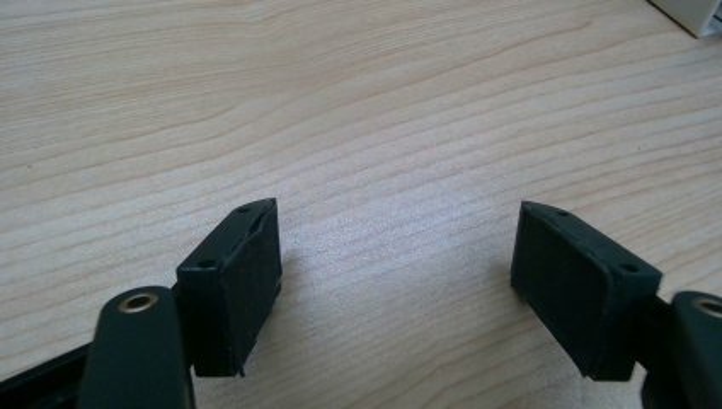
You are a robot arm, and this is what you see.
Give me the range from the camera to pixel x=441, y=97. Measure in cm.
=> 14.3 centimetres
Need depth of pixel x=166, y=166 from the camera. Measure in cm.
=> 12.7 centimetres
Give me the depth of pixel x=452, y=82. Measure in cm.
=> 14.7 centimetres
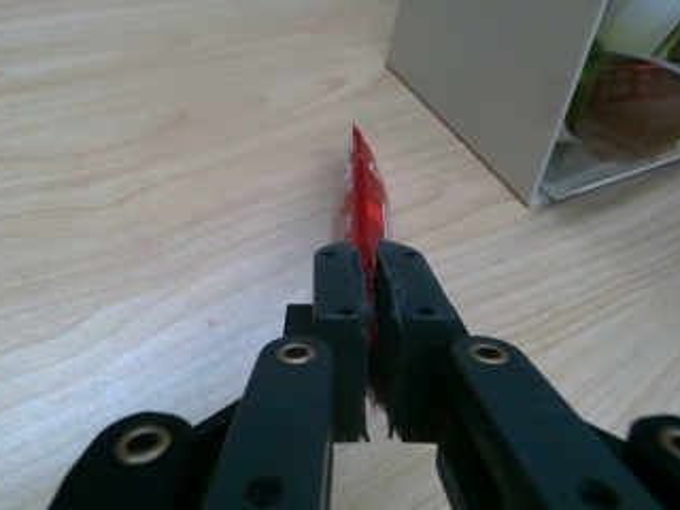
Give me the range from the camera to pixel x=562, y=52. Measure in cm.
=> 18.2 centimetres
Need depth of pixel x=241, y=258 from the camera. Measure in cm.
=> 18.4 centimetres
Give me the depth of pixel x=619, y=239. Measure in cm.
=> 22.0 centimetres
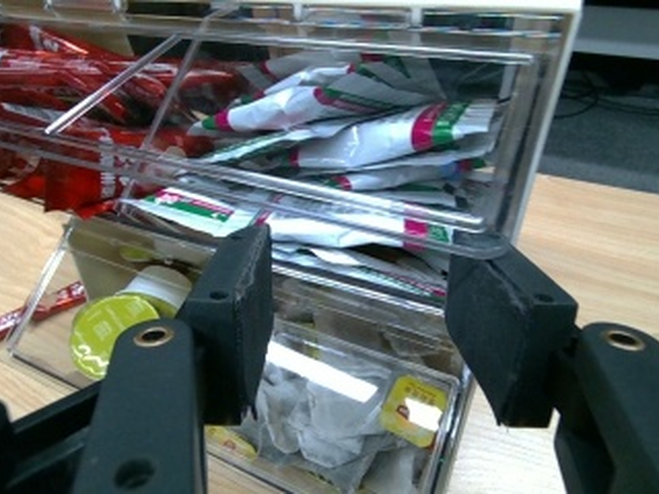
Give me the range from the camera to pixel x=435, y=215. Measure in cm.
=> 13.0 centimetres
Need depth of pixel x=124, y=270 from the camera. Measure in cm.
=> 29.7 centimetres
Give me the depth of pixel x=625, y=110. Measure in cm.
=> 170.5 centimetres
